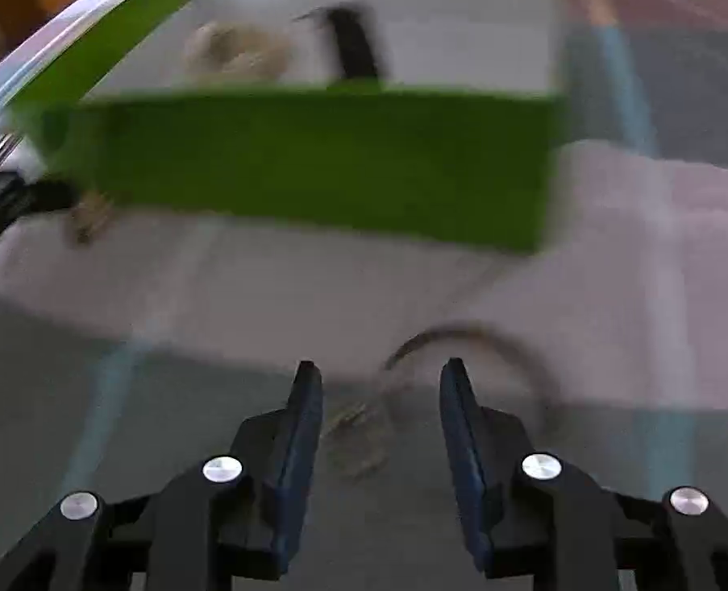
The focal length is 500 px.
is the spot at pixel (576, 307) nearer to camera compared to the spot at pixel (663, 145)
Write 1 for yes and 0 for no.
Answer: 1
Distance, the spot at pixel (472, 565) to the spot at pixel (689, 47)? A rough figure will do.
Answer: 34 centimetres
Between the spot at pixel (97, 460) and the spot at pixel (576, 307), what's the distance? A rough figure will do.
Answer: 19 centimetres
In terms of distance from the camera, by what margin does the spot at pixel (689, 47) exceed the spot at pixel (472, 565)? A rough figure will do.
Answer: 13 centimetres
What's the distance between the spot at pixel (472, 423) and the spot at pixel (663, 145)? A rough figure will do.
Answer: 20 centimetres
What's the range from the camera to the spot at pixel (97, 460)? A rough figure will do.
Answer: 17 centimetres
